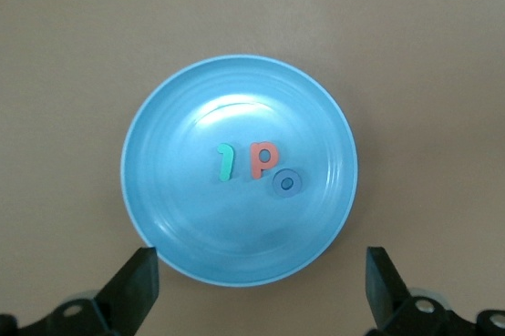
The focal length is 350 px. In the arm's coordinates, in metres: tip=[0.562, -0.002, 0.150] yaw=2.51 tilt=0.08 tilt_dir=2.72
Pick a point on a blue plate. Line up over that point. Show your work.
Blue plate: pixel (172, 218)
Spot straight below the gripper: (261, 178)
Gap right in the image ≈ -0.078 m
Gap up in the image ≈ -0.030 m
Image right, in the arm's axes = (cos(yaw), sin(yaw)) = (cos(2.51), sin(2.51)) = (-0.807, 0.590)
Image up, in the arm's axes = (-sin(yaw), cos(yaw)) = (-0.590, -0.807)
Move = gap right × image right + gap up × image up = -0.078 × (-0.807, 0.590) + (-0.030) × (-0.590, -0.807) = (0.081, -0.022) m
New position = tip + move = (0.562, -0.002) + (0.081, -0.022) = (0.643, -0.024) m
Distance to move = √(0.081² + (-0.022)²) = 0.084 m
Lined up to begin with (within 0.02 m)? 0.084 ≥ 0.02, so no
